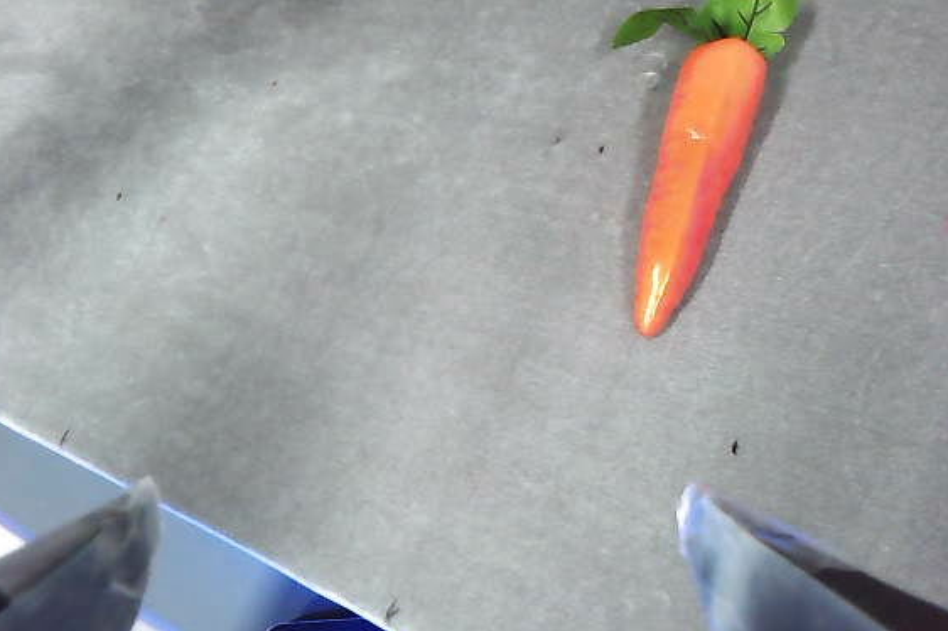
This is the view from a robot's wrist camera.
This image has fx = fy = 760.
the carrot at pixel <744, 17> lateral offset from jaws: 14.7 centimetres to the right
up-down alignment to the carrot at pixel <744, 17>, tool frame: 9.2 centimetres up
